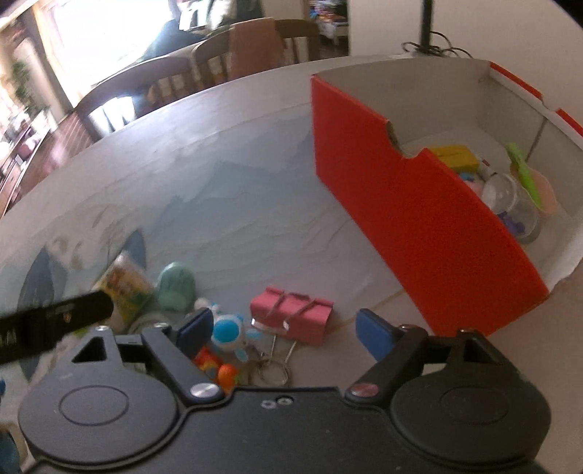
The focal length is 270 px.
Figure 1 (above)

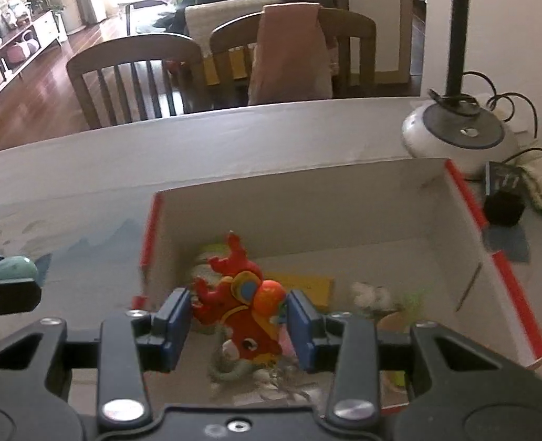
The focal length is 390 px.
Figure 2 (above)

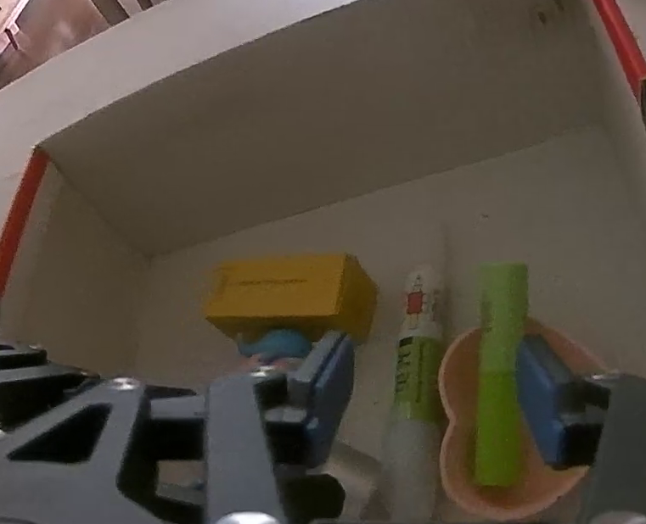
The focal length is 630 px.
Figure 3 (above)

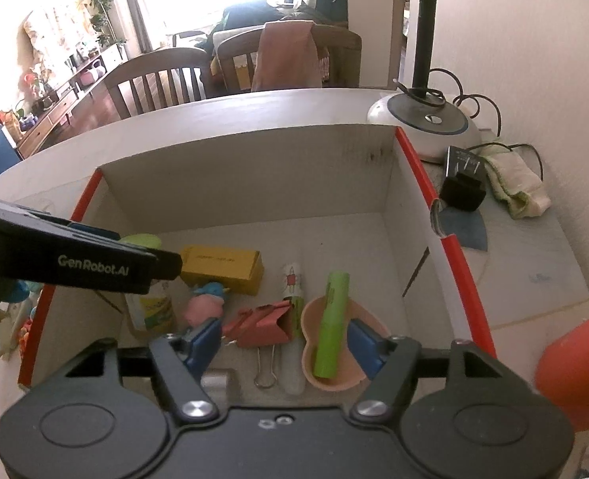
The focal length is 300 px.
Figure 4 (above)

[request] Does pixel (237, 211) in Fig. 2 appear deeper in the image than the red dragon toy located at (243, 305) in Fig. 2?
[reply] yes
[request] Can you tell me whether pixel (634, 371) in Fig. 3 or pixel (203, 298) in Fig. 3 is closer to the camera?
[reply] pixel (634, 371) in Fig. 3
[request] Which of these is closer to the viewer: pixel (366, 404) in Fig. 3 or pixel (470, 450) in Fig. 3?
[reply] pixel (470, 450) in Fig. 3
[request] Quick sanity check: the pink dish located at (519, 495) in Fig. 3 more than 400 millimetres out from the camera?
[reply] no
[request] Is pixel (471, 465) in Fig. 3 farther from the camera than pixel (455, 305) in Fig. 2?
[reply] no
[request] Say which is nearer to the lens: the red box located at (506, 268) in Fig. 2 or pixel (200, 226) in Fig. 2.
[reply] red box located at (506, 268) in Fig. 2
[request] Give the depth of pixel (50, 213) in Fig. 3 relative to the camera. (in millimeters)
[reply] 298
